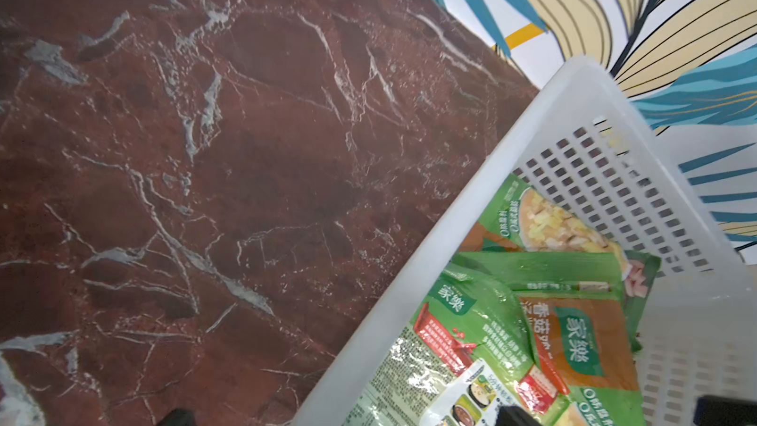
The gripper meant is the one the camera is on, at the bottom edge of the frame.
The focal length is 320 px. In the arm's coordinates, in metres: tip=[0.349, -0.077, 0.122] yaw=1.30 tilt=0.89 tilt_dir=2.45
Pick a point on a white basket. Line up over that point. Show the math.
White basket: pixel (579, 142)
Spot straight below the gripper: (339, 417)
Gap right in the image ~ 0.234 m
Gap up in the image ~ 0.176 m
Image right, in the arm's axes = (cos(yaw), sin(yaw)) = (cos(1.30), sin(1.30)) = (0.267, 0.964)
Image up, in the arm's axes = (-sin(yaw), cos(yaw)) = (-0.964, 0.267)
Move = gap right * image right + gap up * image up = 0.234 * (0.267, 0.964) + 0.176 * (-0.964, 0.267) = (-0.107, 0.273) m
New position = tip + move = (0.349, -0.077) + (-0.107, 0.273) = (0.242, 0.196) m
Length of the move = sqrt((-0.107)**2 + 0.273**2) = 0.293 m
Lined up before the move (within 0.02 m)? 0.293 >= 0.02, so no
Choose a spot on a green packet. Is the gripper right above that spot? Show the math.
Green packet: pixel (567, 288)
Spot straight below the gripper: (339, 417)
Gap right in the image ~ 0.217 m
Gap up in the image ~ 0.062 m
Image right, in the arm's axes = (cos(yaw), sin(yaw)) = (cos(1.30), sin(1.30)) = (0.267, 0.964)
Image up, in the arm's axes = (-sin(yaw), cos(yaw)) = (-0.964, 0.267)
Move = gap right * image right + gap up * image up = 0.217 * (0.267, 0.964) + 0.062 * (-0.964, 0.267) = (-0.002, 0.226) m
New position = tip + move = (0.349, -0.077) + (-0.002, 0.226) = (0.347, 0.149) m
Length of the move = sqrt((-0.002)**2 + 0.226**2) = 0.226 m
Lined up (within 0.02 m)? 0.226 >= 0.02, so no
